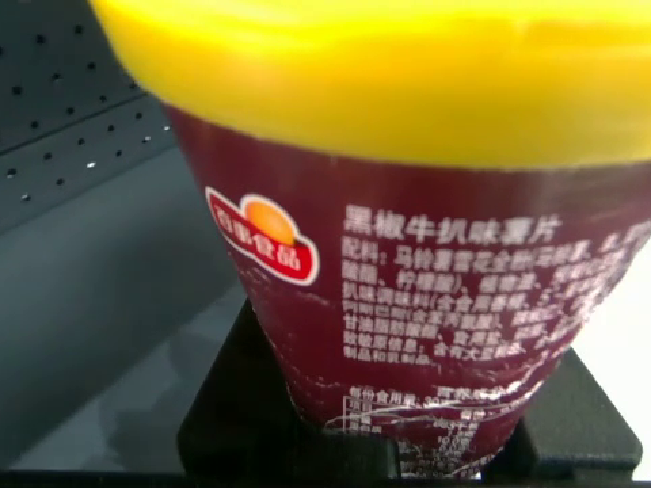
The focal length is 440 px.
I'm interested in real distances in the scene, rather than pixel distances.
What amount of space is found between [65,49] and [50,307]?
165 mm

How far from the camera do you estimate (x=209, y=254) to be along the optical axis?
332 mm

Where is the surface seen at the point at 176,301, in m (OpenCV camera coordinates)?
(-0.098, 0.038, 0.302)

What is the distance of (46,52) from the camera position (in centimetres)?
28.8

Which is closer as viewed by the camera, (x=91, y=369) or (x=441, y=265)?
(x=441, y=265)

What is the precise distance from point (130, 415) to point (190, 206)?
0.548 feet

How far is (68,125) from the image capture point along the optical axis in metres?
0.32

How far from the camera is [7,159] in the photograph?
301 millimetres

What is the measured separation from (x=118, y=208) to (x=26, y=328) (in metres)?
0.11

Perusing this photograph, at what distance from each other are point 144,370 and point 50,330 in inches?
2.56

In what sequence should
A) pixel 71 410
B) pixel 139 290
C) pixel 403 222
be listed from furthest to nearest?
pixel 139 290 → pixel 71 410 → pixel 403 222

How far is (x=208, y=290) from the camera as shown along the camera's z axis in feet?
1.02

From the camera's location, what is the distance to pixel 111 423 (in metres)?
0.25

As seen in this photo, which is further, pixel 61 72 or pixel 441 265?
pixel 61 72

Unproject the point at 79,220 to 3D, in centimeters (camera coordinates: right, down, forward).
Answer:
(-18.1, -1.7, 33.9)

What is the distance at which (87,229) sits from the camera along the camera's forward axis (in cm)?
33.4

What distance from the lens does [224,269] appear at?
0.33m

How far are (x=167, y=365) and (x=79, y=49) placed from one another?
0.700 ft

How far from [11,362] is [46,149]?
0.477ft

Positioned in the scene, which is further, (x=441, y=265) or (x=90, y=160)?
(x=90, y=160)

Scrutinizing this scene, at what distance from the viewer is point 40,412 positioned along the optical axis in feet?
0.81

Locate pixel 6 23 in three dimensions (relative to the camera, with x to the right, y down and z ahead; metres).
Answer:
(-0.181, -0.125, 0.264)

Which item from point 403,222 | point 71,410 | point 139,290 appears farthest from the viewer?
point 139,290
